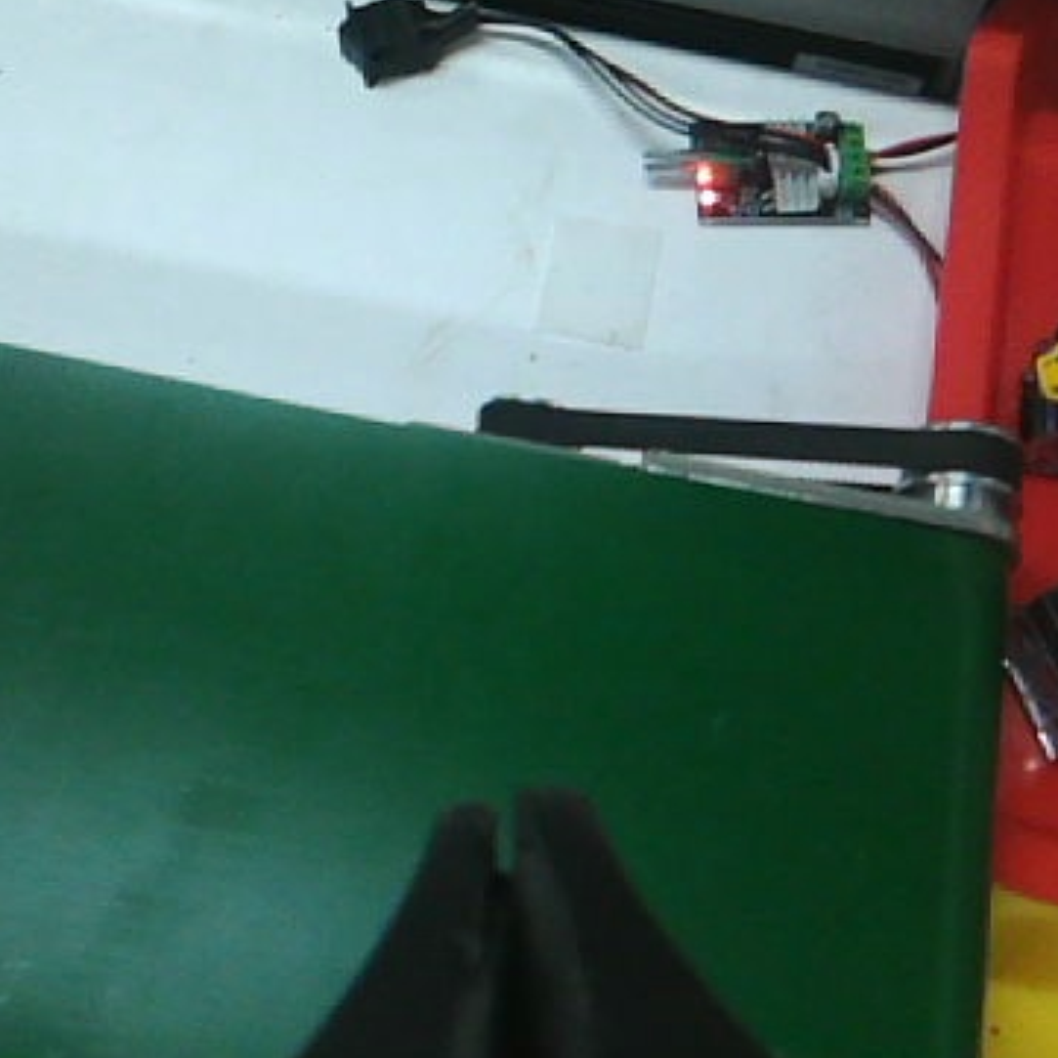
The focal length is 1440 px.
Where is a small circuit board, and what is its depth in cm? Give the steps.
Position in the image: (783, 171)
Edge pixels: (646, 169), (868, 169)
Size in pixels = 868 − 646 = 222 px
Actual size ≈ 6.2 cm
Distance = focal length × actual size / size in pixels = 1440 × 6.2 / 222 = 40.2 cm
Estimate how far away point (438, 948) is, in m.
0.09
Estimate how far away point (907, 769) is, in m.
0.27
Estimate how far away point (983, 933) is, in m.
0.26
